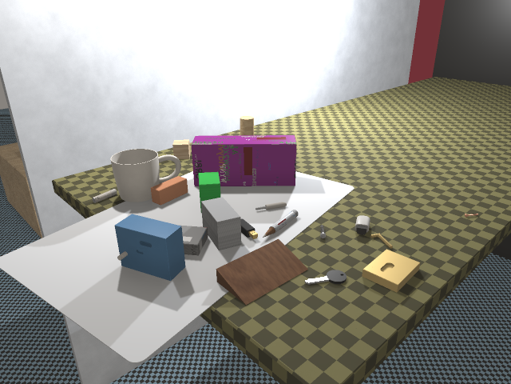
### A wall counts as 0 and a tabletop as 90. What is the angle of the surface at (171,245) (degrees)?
0

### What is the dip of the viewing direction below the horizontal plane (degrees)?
25

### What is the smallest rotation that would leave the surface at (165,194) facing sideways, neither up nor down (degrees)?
0

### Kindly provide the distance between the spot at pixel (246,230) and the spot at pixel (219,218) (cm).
5.5

